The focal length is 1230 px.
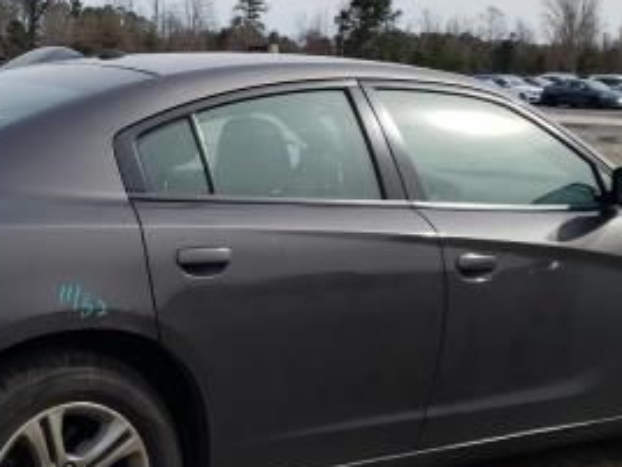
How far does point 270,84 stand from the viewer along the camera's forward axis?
3.96 metres

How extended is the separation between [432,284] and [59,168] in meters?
1.29

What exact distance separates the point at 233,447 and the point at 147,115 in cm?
101

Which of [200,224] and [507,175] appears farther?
[507,175]

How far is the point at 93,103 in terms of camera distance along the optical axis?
360cm

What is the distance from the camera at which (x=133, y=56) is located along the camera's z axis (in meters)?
4.27

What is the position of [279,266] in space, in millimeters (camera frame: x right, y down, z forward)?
(-94, 97, 3653)

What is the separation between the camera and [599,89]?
65.1 meters

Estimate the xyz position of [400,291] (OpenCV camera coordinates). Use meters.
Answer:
(0.28, 0.18, 3.92)

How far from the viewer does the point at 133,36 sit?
79.2 m

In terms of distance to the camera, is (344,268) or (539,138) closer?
(344,268)

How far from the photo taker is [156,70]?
389 centimetres

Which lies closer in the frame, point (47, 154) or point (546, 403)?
point (47, 154)

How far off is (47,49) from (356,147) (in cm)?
190

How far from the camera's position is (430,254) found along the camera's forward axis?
13.2 feet

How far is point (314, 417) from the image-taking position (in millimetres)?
3791

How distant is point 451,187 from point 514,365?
65 centimetres

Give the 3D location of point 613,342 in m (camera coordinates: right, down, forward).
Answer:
(1.10, 0.40, 4.60)

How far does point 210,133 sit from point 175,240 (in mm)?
437

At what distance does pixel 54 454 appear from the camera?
3237mm

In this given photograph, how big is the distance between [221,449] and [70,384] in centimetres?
59
